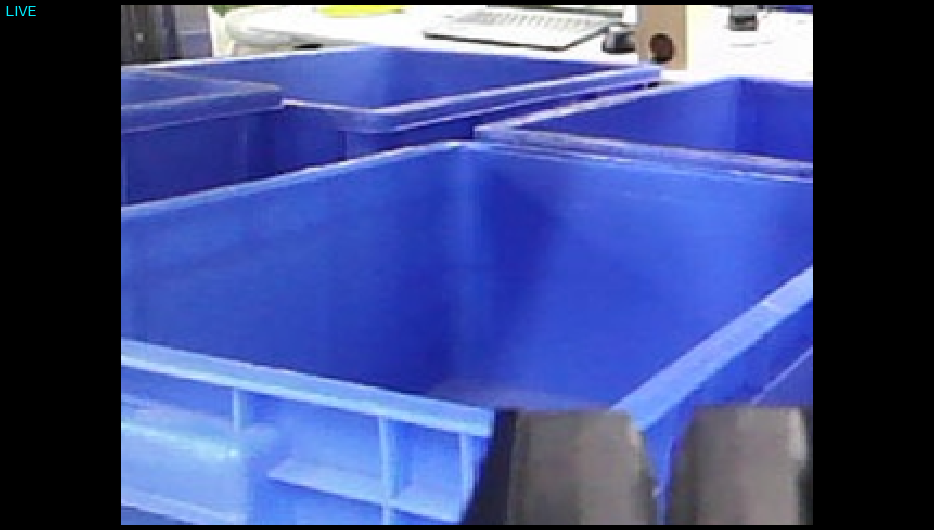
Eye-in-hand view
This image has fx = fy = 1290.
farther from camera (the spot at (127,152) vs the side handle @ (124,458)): the spot at (127,152)
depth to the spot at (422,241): 76 centimetres
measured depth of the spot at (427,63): 131 centimetres
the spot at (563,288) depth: 77 centimetres
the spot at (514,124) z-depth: 83 centimetres
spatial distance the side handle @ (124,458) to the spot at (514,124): 49 centimetres
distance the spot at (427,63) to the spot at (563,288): 59 centimetres
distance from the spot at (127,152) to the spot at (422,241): 18 centimetres
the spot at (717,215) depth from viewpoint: 71 centimetres
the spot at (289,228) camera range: 66 centimetres
